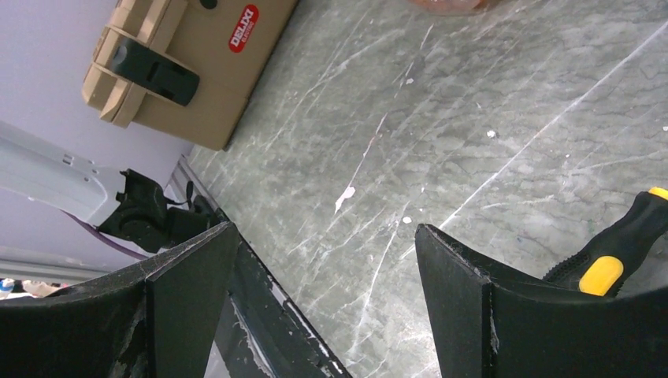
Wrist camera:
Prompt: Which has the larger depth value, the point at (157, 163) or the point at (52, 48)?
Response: The point at (157, 163).

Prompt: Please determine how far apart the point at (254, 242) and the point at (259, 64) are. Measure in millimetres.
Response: Approximately 311 millimetres.

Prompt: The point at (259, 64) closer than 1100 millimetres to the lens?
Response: Yes.

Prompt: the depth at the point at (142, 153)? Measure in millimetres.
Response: Approximately 720 millimetres.

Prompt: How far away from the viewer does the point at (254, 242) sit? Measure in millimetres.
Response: Approximately 448 millimetres.

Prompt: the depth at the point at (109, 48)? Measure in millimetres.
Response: Approximately 458 millimetres.

